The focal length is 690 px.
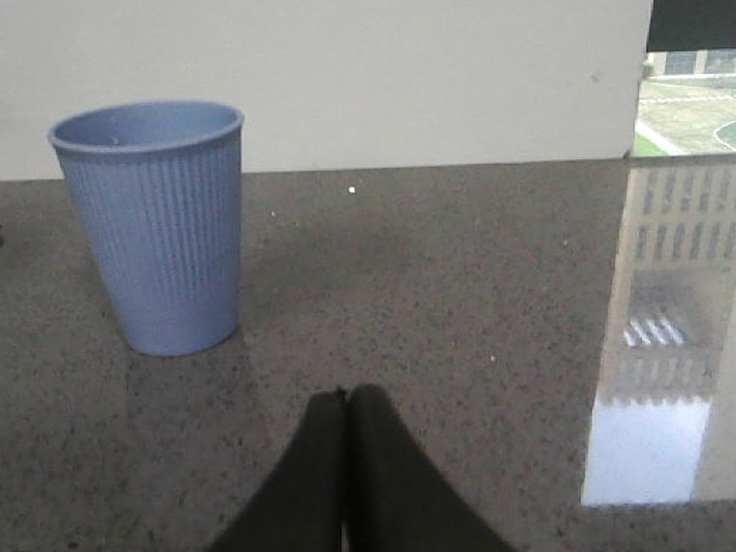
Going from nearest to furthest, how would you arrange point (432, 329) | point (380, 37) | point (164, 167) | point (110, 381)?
point (164, 167)
point (110, 381)
point (432, 329)
point (380, 37)

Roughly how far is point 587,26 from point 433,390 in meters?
0.34

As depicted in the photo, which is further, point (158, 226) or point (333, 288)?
point (333, 288)

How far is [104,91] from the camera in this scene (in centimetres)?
52.3

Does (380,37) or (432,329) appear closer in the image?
(432,329)

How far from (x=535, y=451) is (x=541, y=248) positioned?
0.599 ft

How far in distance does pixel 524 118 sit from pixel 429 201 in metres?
0.12

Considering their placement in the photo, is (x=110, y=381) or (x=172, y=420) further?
(x=110, y=381)

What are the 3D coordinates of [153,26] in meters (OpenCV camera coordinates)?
(-0.157, -0.183, 0.502)

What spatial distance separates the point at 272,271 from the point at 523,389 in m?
0.17

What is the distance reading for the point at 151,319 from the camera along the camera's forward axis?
30.8 cm

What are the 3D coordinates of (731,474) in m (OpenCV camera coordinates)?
(0.128, 0.070, 0.254)

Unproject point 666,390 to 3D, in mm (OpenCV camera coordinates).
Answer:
(124, 48, 297)

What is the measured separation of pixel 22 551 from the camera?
22.7 centimetres

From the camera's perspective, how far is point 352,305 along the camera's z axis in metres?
0.36

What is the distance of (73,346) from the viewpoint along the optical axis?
1.094ft

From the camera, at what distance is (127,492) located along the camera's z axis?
0.25m

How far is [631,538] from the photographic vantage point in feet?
0.75

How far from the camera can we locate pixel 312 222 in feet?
1.52

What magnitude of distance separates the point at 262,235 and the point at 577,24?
27.9 cm

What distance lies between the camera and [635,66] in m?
0.53

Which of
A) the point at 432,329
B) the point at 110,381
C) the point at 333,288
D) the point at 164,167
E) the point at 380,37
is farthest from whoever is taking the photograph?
the point at 380,37

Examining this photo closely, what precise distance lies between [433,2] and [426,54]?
0.04 m
